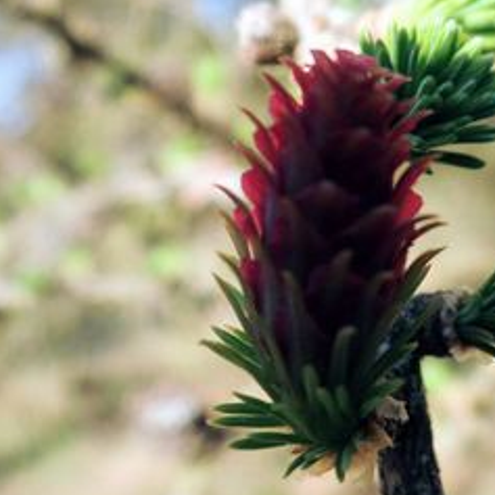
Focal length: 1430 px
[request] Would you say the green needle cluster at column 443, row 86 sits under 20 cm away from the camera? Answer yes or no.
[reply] Yes.
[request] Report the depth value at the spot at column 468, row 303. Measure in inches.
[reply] Around 3.7 in.
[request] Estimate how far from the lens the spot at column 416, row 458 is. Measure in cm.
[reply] Around 8.8 cm.
